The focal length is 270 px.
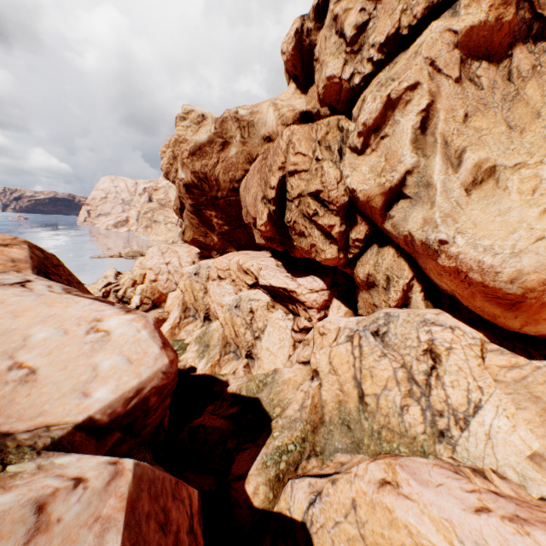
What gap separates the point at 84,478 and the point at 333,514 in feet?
25.2

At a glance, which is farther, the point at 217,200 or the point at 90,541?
the point at 217,200

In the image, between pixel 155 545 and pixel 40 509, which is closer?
pixel 40 509

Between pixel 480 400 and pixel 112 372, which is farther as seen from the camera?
pixel 480 400

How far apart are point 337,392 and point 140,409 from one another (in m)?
8.86

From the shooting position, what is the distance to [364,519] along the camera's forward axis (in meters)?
7.96

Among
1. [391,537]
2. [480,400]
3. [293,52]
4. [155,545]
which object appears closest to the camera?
[155,545]

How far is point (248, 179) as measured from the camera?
23.0 m

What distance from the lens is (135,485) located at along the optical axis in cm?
479

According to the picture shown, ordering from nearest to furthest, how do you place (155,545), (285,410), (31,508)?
1. (31,508)
2. (155,545)
3. (285,410)

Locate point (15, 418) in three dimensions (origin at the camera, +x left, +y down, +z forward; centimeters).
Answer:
(592, 335, 629)

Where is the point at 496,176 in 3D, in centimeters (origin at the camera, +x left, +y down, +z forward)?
(-859, -372, 1048)

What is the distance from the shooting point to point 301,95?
23.1 meters

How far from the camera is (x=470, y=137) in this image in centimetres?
1170

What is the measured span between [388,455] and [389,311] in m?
6.24

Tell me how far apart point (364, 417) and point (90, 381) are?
10.4 metres

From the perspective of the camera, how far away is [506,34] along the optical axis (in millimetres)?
13344

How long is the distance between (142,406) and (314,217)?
12208 millimetres

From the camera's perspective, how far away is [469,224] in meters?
9.89

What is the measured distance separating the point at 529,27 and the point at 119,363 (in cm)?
2400

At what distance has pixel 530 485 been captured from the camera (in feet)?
28.2

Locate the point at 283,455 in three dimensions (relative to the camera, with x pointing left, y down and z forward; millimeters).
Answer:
(-454, 7751, 11617)

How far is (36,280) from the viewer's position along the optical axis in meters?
10.5
